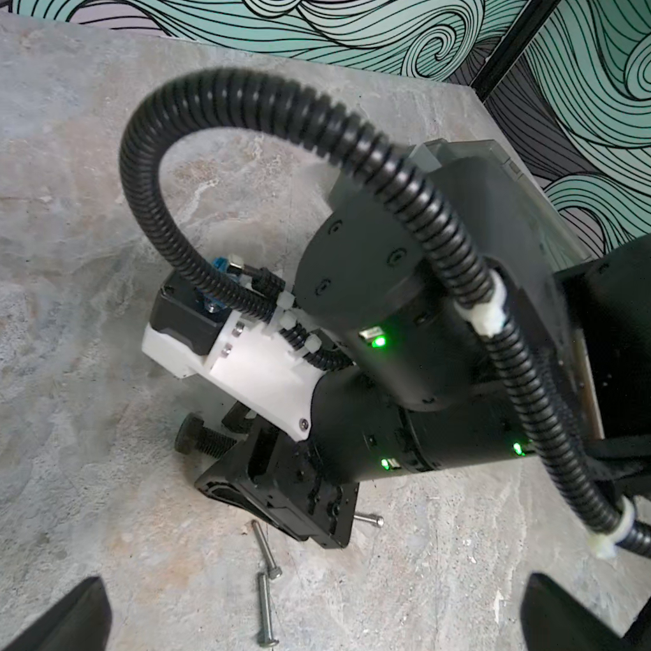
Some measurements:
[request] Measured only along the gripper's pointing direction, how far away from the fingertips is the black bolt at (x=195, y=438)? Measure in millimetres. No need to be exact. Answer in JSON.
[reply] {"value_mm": 170}
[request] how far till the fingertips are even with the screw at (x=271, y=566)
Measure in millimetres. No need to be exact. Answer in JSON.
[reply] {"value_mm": 128}
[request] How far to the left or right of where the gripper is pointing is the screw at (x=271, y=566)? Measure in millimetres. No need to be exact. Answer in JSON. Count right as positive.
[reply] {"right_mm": -30}
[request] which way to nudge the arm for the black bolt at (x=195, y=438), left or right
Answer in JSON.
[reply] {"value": "left"}
